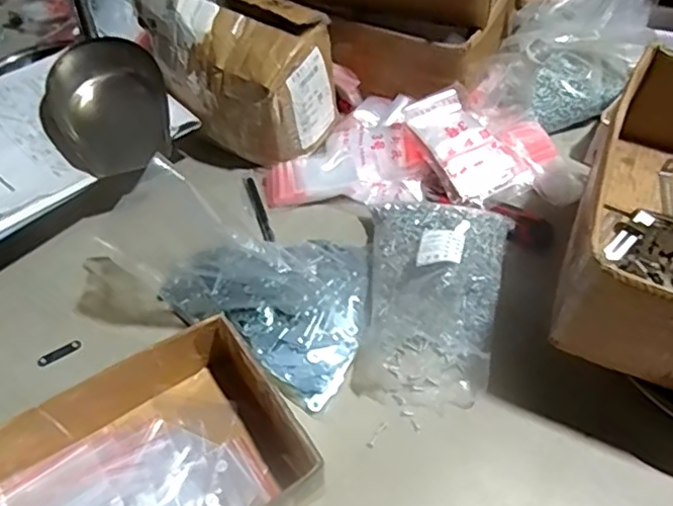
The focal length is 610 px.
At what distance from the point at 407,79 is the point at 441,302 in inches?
14.70

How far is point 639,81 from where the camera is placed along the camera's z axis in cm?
61.1

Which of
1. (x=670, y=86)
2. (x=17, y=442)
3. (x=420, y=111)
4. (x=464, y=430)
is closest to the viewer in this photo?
(x=17, y=442)

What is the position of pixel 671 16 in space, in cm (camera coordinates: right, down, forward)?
(45.3, -31.9, 83.0)

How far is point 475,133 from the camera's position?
739 millimetres

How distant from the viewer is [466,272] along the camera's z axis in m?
0.622

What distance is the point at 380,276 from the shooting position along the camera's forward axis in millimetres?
638

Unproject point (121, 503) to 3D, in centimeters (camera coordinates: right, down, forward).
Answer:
(-17.5, 20.4, 50.1)

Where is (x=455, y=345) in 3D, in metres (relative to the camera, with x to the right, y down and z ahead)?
(0.120, 0.093, 0.621)

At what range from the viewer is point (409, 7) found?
2.541 ft

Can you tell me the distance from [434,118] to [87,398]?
496mm

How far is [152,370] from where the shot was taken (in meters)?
0.568

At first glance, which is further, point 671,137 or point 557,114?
point 557,114

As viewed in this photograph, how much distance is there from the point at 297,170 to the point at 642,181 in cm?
38.7

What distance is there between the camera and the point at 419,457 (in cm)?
56.0

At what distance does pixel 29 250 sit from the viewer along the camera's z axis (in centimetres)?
70.0

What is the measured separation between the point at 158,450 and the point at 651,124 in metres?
0.602

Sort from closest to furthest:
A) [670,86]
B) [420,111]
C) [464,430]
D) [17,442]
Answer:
1. [17,442]
2. [464,430]
3. [670,86]
4. [420,111]

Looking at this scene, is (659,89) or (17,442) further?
(659,89)

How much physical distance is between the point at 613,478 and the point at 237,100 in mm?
532

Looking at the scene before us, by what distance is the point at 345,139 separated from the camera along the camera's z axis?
0.779 metres

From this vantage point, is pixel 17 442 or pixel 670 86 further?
pixel 670 86

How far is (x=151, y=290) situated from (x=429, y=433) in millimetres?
330
